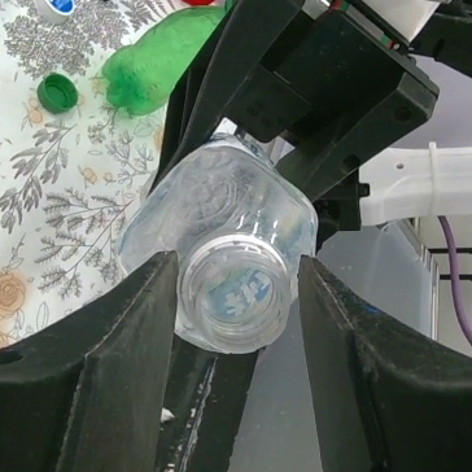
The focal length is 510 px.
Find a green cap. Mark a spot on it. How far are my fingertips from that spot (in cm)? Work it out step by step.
Where the fingertips would meet: pixel (238, 266), depth: about 14.9 cm
Green cap: pixel (55, 90), depth: about 41.1 cm
Forward = object depth - fingertip depth = 41.1 - 14.9 = 26.2 cm
Right of the fingertips: about -15.1 cm
Down from the fingertips: about -11.1 cm
Total distance = sqrt(forward^2 + right^2 + down^2) = sqrt(26.2^2 + (-15.1)^2 + (-11.1)^2) = 32.2 cm
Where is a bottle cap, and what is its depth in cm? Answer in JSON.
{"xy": [52, 1], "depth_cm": 41.8}
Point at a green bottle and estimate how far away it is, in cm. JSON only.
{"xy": [141, 73], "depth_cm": 42.2}
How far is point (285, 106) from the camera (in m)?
0.256
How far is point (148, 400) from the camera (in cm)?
9.9
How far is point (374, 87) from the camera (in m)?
0.226
